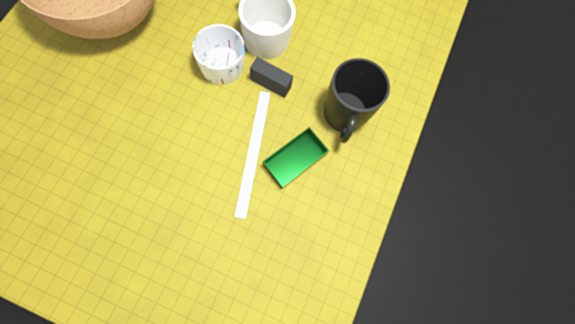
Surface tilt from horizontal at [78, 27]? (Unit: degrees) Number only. 85
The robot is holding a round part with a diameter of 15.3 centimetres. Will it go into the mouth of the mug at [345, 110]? no
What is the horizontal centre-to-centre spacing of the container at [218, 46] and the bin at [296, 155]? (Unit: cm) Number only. 20.5
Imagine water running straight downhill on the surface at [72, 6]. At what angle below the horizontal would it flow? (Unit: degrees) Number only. 40
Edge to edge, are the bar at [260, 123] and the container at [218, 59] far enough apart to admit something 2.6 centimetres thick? yes
